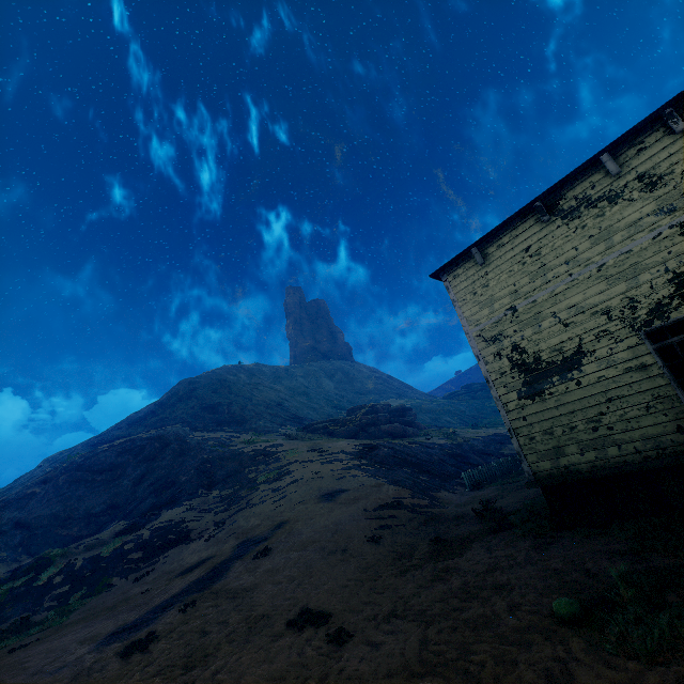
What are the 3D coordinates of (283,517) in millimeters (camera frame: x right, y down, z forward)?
(-2352, 7100, 13812)

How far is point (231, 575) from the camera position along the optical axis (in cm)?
991

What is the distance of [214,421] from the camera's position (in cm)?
3828

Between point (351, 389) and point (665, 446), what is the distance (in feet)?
226

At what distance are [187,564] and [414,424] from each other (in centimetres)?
2929

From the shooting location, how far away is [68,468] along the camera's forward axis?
27453 millimetres

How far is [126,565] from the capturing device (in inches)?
607

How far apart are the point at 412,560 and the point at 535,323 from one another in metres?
6.50

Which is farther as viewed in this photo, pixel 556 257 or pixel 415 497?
pixel 415 497

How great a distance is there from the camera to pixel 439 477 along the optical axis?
20562 mm

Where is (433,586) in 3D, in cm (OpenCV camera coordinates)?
(171, 458, 642)

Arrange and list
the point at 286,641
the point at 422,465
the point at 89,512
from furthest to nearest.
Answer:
the point at 89,512, the point at 422,465, the point at 286,641

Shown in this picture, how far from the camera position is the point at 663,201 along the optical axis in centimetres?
674

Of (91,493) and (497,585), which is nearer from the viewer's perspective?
(497,585)

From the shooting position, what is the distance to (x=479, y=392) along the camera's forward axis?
6681 centimetres

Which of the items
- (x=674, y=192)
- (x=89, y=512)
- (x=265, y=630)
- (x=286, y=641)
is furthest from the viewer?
(x=89, y=512)

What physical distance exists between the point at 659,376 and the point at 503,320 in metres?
3.25

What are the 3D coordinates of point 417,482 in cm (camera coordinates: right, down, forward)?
(408, 760, 1850)

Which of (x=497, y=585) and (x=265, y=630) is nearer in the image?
(x=497, y=585)

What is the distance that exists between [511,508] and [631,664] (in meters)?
9.05

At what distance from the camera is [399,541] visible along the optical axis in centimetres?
995

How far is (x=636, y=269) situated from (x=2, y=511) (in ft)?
122

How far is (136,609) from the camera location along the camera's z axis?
981 cm
